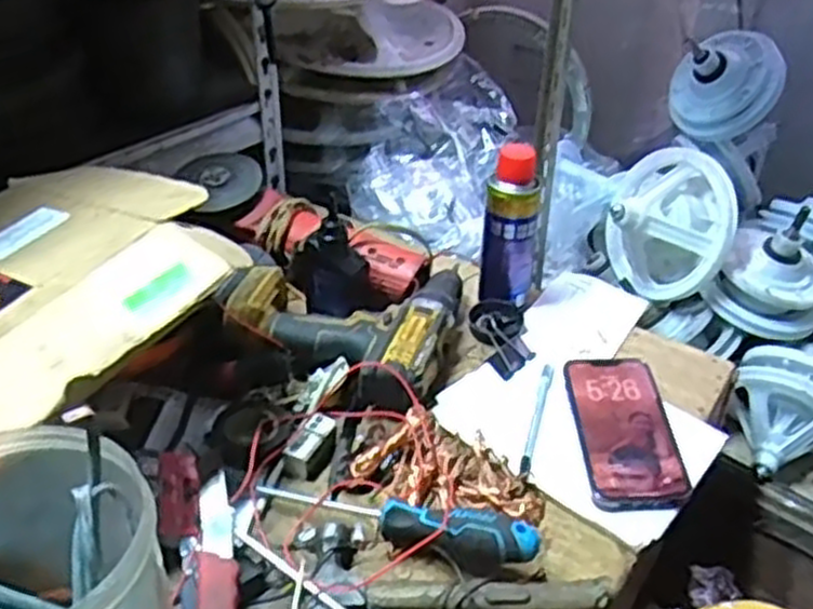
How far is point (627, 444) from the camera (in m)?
0.71
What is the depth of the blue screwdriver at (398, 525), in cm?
61.2
